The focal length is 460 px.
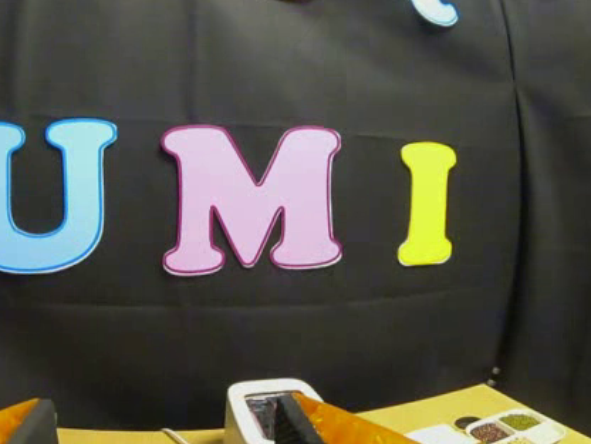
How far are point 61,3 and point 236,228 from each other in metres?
0.628

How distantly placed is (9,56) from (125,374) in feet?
2.473

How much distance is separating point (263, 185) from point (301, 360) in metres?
0.412

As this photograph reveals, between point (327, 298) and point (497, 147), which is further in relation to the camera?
point (497, 147)

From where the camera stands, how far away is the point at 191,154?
82.0cm

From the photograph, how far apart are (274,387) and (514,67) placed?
1.069 m

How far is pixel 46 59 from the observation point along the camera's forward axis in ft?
2.365

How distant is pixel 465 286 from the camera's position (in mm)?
1034

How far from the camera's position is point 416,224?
97.9 cm

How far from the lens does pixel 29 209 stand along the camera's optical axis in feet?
2.371

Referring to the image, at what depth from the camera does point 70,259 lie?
0.745m

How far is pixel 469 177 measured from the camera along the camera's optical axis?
102.8cm

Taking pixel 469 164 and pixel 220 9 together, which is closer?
pixel 220 9

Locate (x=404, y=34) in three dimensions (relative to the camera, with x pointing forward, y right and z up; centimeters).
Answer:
(97.6, 28.4, 48.1)

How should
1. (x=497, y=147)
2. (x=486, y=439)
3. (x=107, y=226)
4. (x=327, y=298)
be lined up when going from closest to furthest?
1. (x=486, y=439)
2. (x=107, y=226)
3. (x=327, y=298)
4. (x=497, y=147)

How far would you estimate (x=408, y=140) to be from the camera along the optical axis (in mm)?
972

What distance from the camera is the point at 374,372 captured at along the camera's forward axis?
964mm

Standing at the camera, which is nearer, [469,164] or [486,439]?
[486,439]

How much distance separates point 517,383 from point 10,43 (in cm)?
147.8

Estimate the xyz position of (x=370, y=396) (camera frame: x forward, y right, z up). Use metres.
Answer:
(0.966, 0.193, -0.442)

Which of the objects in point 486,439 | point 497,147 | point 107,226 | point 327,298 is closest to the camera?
point 486,439

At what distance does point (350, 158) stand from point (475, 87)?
1.415ft

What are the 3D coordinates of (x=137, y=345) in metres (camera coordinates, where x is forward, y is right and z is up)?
(0.799, -0.288, -0.272)
